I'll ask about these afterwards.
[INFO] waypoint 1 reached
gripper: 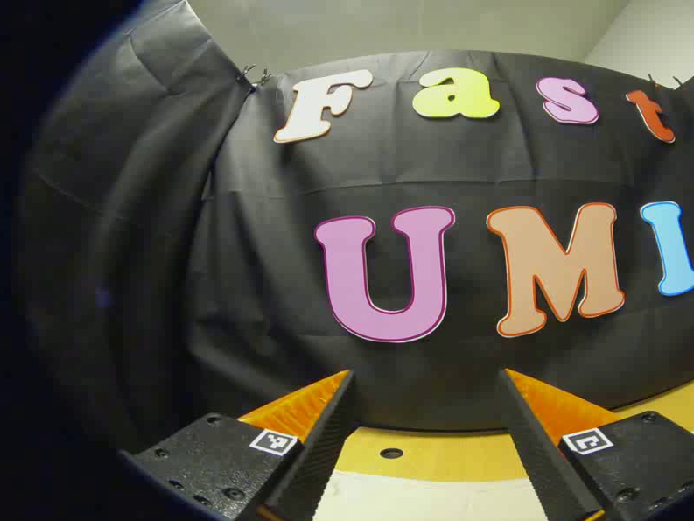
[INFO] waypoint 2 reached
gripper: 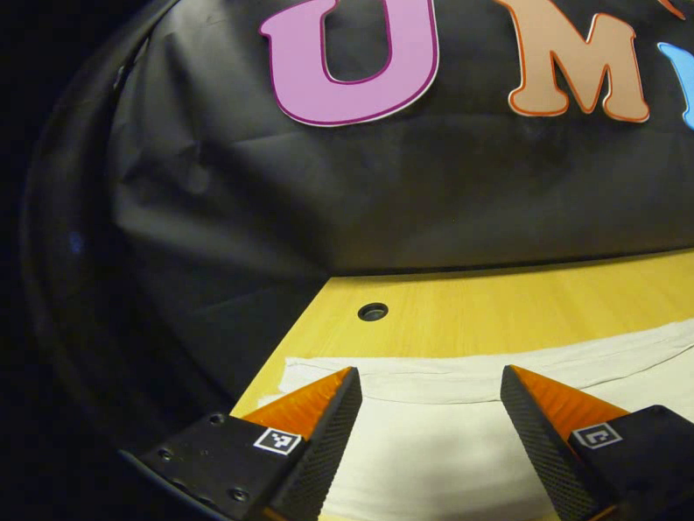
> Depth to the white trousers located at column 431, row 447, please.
0.185 metres.
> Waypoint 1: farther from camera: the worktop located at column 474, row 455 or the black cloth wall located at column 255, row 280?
The black cloth wall.
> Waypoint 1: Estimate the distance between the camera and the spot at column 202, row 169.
0.729 metres.
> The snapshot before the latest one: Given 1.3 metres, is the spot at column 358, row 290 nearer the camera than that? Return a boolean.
True
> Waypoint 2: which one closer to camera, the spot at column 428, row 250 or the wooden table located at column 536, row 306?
The wooden table located at column 536, row 306.
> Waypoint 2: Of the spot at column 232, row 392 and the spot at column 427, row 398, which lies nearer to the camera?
The spot at column 427, row 398.
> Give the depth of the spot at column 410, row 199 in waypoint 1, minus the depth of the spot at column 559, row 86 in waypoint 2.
0.314 metres.
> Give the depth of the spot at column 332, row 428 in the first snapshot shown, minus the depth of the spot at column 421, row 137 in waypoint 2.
-0.244 metres.
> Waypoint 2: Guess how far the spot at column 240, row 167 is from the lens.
0.428 metres.
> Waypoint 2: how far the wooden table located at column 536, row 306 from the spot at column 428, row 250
0.205 metres.
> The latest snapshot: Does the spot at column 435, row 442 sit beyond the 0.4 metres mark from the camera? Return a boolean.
False
